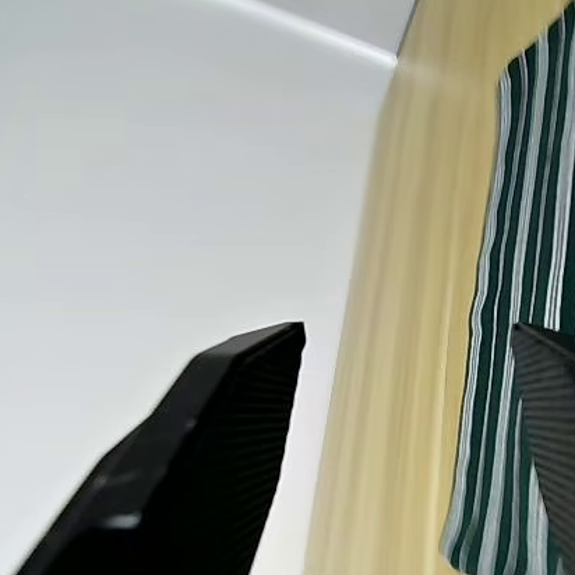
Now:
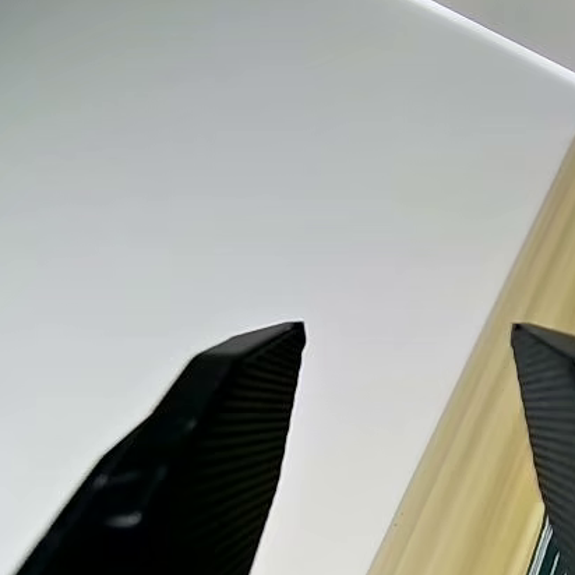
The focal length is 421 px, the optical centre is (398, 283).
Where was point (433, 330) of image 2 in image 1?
hidden
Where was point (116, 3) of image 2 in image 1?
out of view
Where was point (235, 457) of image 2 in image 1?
on the gripper
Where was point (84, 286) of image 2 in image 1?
out of view
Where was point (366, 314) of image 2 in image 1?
hidden
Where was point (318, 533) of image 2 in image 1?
out of view
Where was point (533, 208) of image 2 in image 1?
[360, 196]
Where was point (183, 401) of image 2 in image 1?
on the gripper
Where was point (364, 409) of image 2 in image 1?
hidden
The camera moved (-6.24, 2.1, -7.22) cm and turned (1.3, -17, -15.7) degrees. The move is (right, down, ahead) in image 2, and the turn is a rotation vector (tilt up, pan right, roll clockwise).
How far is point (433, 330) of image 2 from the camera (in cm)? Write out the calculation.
In image 1: hidden, so can't triangulate
Depth: about 67.6 cm
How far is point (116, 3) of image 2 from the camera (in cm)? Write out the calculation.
In image 1: out of view, so can't triangulate
Depth: about 74.2 cm
